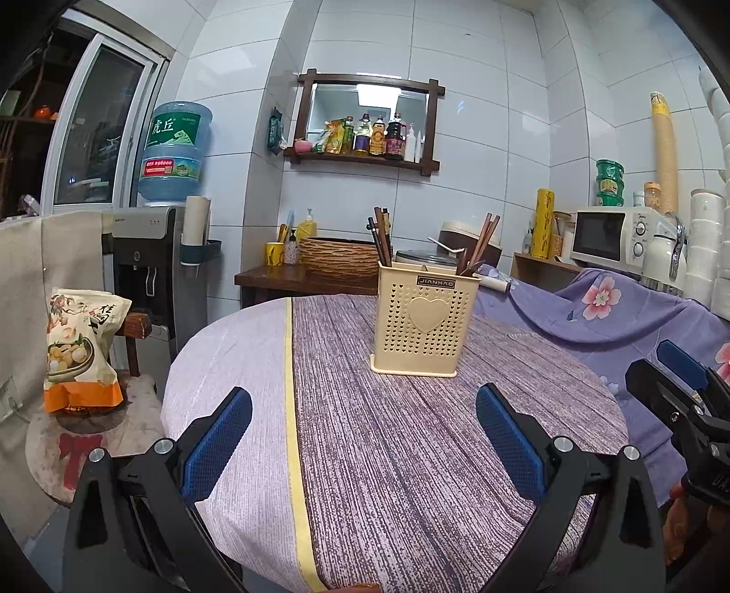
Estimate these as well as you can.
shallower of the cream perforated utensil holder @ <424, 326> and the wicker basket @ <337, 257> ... the cream perforated utensil holder
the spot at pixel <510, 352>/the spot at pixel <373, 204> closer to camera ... the spot at pixel <510, 352>
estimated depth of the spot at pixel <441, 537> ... 150 mm
